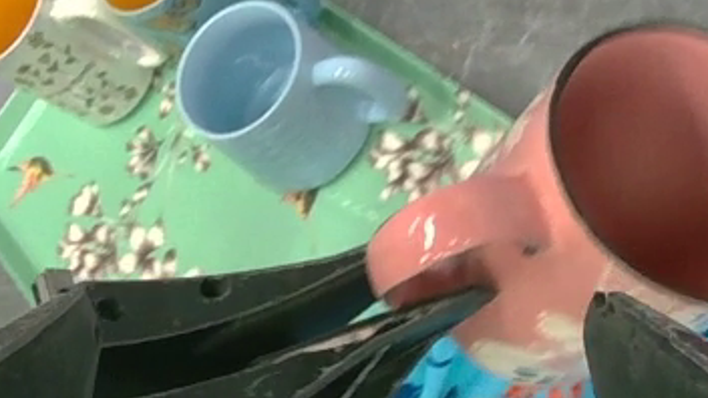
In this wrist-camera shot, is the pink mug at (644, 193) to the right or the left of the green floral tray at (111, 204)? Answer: right
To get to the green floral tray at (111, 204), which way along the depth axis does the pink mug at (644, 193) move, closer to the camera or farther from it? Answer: farther
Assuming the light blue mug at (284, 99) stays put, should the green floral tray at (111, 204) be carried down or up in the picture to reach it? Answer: up
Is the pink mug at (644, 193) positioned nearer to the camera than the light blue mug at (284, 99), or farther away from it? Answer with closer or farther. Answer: closer
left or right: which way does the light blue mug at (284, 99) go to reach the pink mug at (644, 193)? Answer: right
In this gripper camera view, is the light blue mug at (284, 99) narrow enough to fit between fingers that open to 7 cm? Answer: no
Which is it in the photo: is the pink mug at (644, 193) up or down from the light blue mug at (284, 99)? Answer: down
